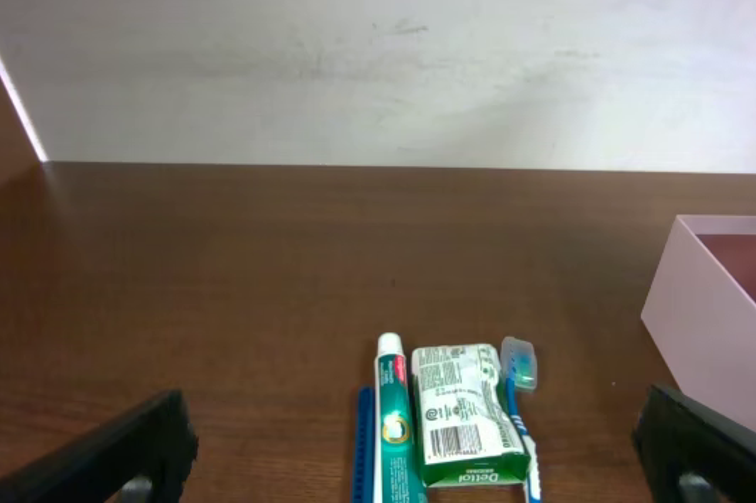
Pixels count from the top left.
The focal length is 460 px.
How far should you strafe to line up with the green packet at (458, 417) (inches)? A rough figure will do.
right: 1 inch
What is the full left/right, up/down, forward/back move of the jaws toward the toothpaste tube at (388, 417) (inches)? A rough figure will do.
left: 1 inch, then down: 5 inches, then forward: 5 inches
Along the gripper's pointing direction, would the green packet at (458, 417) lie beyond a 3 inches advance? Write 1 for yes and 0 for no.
1
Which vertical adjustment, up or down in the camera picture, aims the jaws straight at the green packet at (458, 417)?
down
